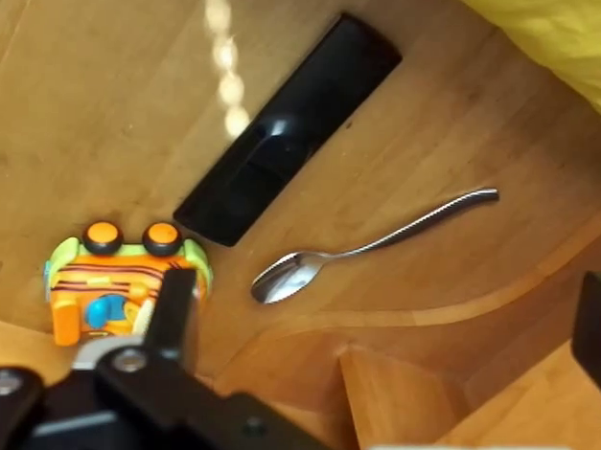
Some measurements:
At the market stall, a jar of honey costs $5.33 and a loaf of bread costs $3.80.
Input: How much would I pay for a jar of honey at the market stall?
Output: A jar of honey costs $5.33.
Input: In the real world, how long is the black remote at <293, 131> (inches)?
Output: 7.5 inches
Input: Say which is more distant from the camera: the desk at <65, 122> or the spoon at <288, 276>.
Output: the spoon
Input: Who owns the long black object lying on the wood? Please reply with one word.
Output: Unknown
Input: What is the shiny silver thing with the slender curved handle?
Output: A metal spoon
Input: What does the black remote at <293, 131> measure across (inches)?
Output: 1.8 inches
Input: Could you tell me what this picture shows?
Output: A wooden surface holds a metal spoon, a long black object and a colorful toy car, with part of a black gripper in the foreground and something yellow in the top right corner.
